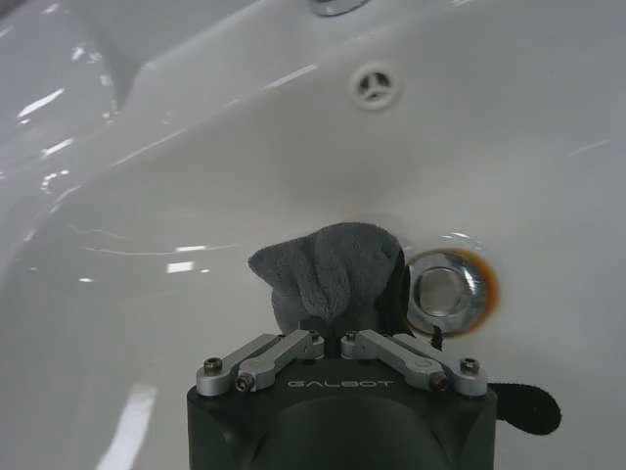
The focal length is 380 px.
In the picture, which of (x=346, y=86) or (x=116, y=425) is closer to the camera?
(x=346, y=86)

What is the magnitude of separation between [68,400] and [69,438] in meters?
0.026

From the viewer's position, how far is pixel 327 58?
21.9 cm

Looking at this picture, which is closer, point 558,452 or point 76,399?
point 558,452

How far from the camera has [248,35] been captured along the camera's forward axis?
25.9cm

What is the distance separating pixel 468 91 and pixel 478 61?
0.017m

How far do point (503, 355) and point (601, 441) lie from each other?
6.0cm

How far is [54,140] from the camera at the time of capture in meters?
0.305

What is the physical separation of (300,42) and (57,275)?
0.240 metres

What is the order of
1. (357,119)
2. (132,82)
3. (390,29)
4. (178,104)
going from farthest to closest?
(132,82) → (178,104) → (357,119) → (390,29)

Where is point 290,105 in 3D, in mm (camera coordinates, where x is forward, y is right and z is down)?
(234, -11, -81)

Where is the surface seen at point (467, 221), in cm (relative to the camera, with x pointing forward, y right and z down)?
(25.5, 10.6, -1.1)

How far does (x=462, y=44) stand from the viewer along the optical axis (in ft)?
0.661

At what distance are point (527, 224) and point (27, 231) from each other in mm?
348

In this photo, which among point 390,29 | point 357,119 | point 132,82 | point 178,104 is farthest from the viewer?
point 132,82

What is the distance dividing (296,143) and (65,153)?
189 mm

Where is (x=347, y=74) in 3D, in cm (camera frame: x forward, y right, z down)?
(21.9, 2.3, -9.4)

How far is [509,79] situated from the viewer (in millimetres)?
211

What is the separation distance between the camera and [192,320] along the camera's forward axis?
298 mm

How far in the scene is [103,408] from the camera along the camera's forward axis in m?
0.289

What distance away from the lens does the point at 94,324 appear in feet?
0.953

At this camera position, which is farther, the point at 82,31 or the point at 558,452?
the point at 82,31

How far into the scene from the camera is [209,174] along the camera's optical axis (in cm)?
26.8
